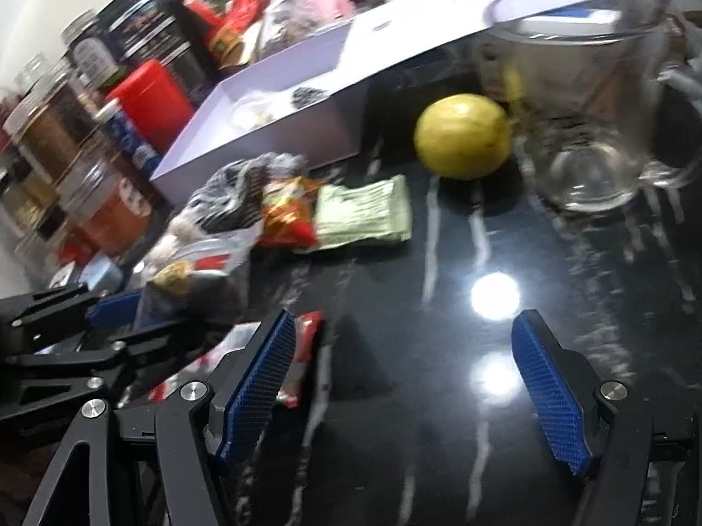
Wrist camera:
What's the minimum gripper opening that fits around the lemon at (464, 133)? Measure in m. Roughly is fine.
0.06 m
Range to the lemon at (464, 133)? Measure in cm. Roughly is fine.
21 cm or so.
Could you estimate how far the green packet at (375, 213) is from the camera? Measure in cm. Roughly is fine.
Roughly 24 cm.
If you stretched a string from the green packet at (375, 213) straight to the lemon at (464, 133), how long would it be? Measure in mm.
approx 76 mm
